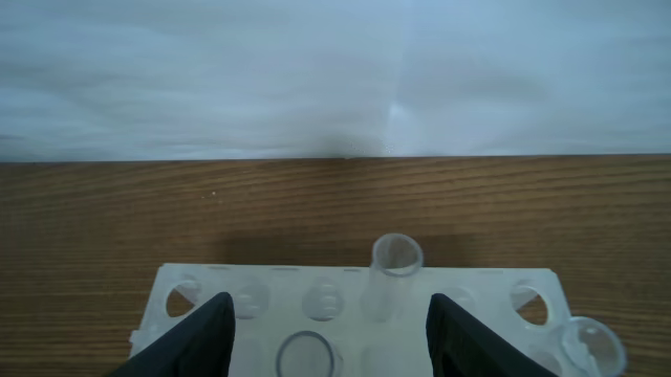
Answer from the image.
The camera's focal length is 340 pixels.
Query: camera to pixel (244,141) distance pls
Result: 0.301 m.
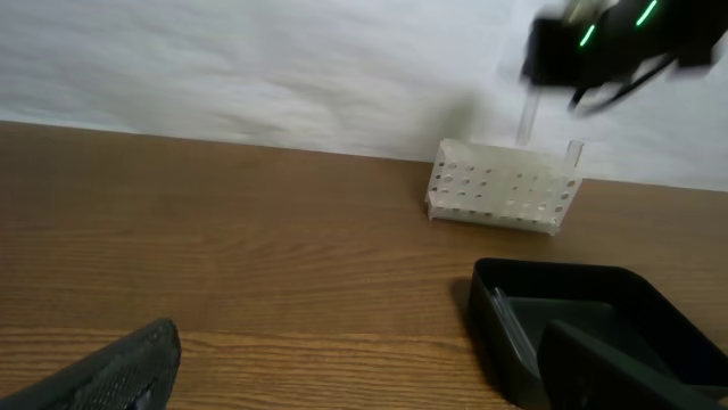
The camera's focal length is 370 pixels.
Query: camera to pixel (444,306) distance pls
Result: 0.358 m.
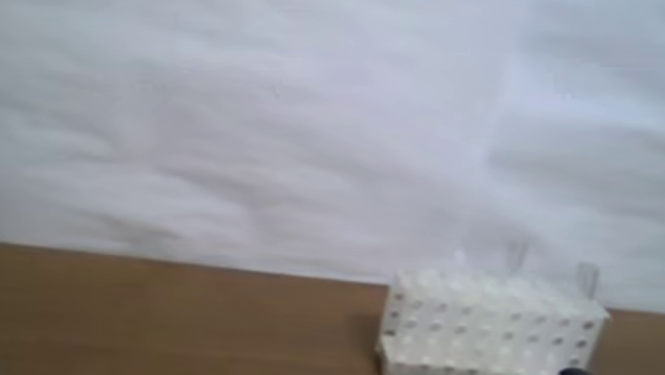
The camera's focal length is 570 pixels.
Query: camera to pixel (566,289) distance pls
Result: 0.544 m.
